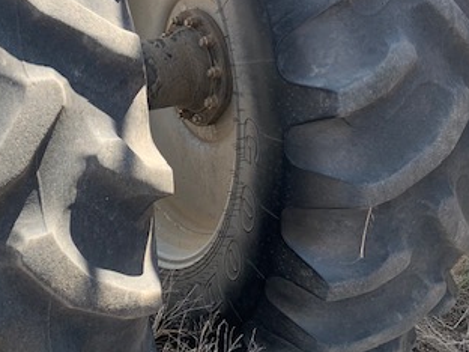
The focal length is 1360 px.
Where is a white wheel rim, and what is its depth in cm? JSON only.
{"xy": [172, 134], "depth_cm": 461.8}
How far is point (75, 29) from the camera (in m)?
2.895
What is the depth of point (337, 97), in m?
3.316
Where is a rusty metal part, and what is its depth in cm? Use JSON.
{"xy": [190, 68], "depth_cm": 394.6}
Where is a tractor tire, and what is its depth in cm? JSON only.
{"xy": [304, 47], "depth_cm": 339.9}
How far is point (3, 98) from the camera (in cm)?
282.4
